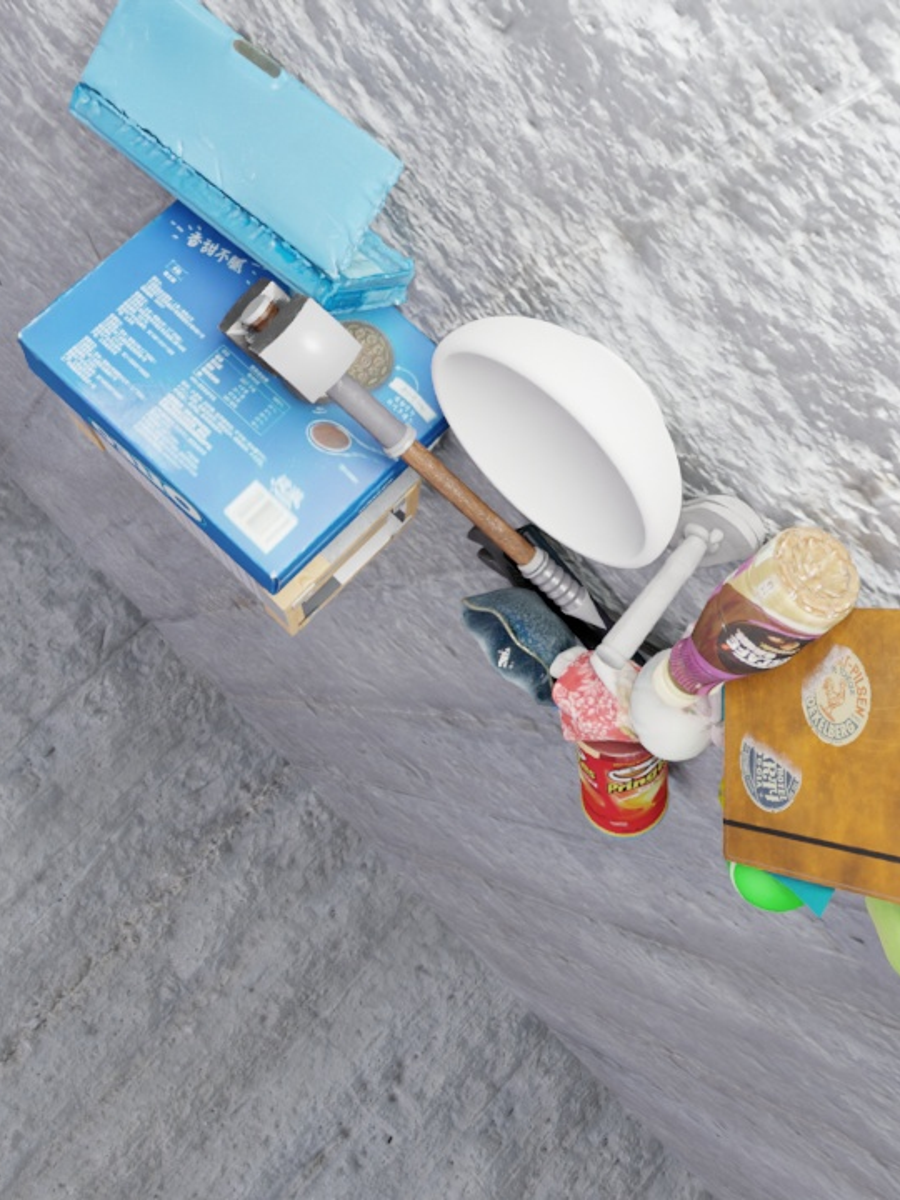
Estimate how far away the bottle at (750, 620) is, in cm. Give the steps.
Edge pixels: (668, 683), (847, 549)
True size parallel to the image plane ~ 13.2 cm
Size in pixels = sqrt((847 - 668)**2 + (683 - 549)**2) = 224 px
Focal length ~ 1530 px
Depth = focal length * true size / size in pixels = 1530 * 13.2 / 224 = 90.2 cm
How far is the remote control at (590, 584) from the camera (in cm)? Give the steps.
Edge pixels: (518, 529), (660, 651)
True size parallel to the image plane ~ 14.1 cm
Size in pixels = sqrt((660 - 518)**2 + (651 - 529)**2) = 187 px
Depth = focal length * true size / size in pixels = 1530 * 14.1 / 187 = 115.4 cm
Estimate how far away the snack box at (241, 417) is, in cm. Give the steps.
Edge pixels: (116, 249), (377, 496)
True size parallel to the image plane ~ 24.4 cm
Size in pixels = sqrt((377 - 116)**2 + (496 - 249)**2) = 359 px
Depth = focal length * true size / size in pixels = 1530 * 24.4 / 359 = 104.0 cm
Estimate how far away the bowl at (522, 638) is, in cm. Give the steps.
Edge pixels: (462, 602), (552, 692)
True size parallel to the image plane ~ 10.1 cm
Size in pixels = sqrt((552 - 462)**2 + (692 - 602)**2) = 127 px
Depth = focal length * true size / size in pixels = 1530 * 10.1 / 127 = 121.7 cm
